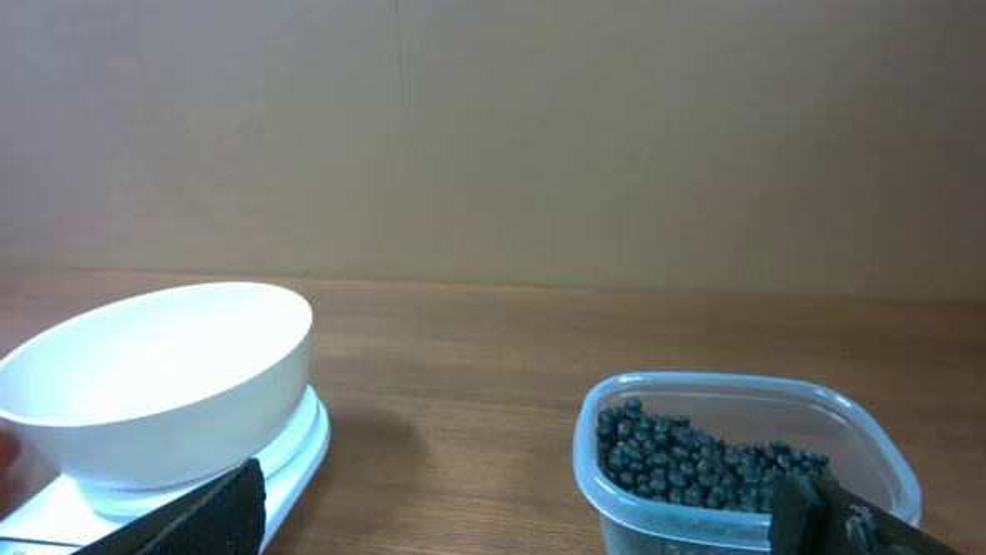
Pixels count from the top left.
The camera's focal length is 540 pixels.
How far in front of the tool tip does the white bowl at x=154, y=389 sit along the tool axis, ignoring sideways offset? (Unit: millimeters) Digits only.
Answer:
236
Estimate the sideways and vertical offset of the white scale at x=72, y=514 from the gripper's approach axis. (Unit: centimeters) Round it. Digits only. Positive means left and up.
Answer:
[26, -17]
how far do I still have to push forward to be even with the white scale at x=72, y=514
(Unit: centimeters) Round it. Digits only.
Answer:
15
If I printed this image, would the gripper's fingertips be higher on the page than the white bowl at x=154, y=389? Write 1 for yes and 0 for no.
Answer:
0
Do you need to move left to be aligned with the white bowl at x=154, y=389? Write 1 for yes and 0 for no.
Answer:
1
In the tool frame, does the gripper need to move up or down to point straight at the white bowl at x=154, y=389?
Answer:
down
